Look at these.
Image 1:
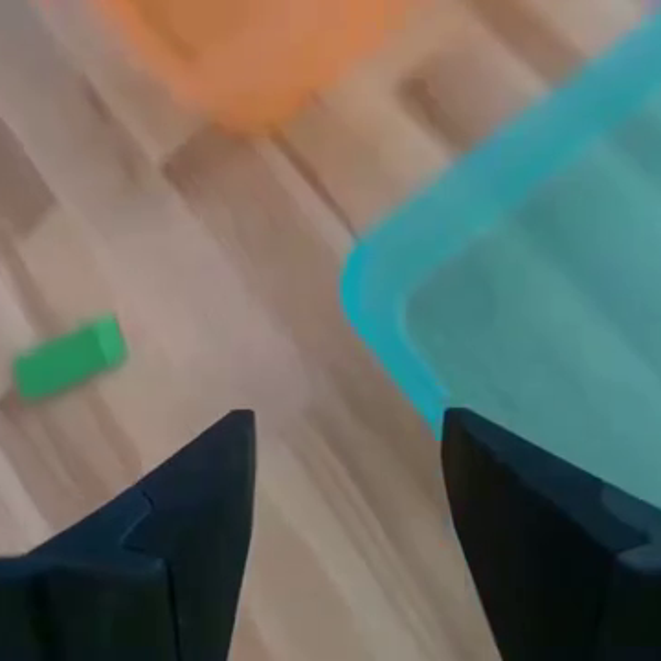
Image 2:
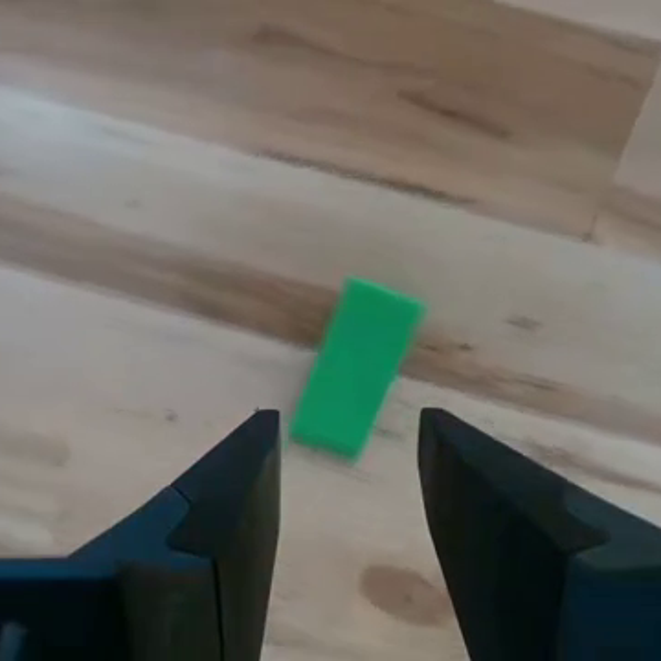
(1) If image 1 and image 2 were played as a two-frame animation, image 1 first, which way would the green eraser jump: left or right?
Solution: right
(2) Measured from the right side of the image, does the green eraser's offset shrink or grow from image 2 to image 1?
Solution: grow
